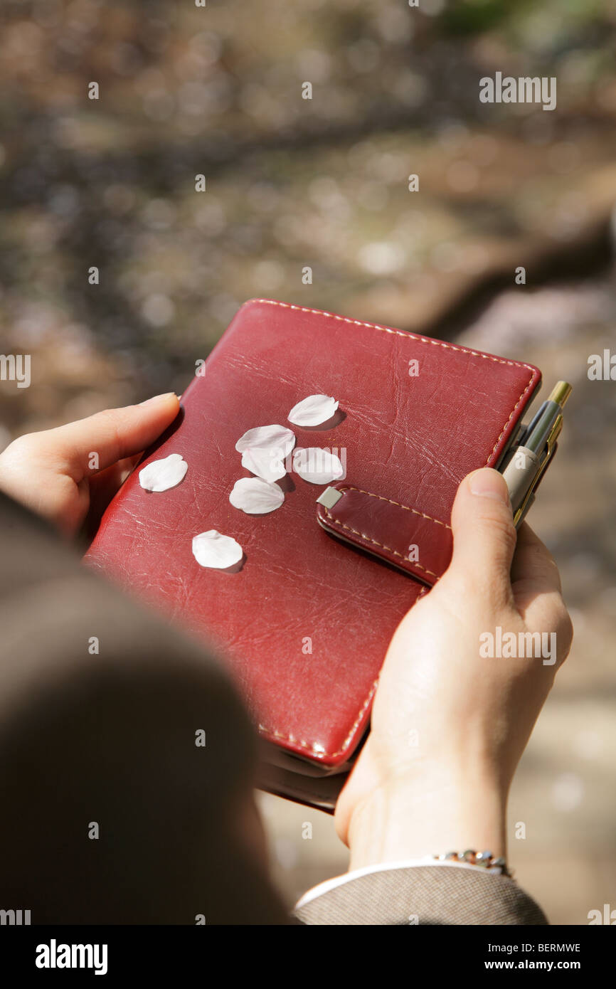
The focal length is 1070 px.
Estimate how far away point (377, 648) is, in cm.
44.9
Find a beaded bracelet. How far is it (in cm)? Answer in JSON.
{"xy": [478, 860], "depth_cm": 41.8}
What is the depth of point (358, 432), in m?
0.49
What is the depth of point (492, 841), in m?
0.43
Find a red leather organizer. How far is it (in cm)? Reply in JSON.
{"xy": [291, 556], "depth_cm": 46.7}
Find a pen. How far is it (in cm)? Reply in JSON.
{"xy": [535, 451], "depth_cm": 49.3}
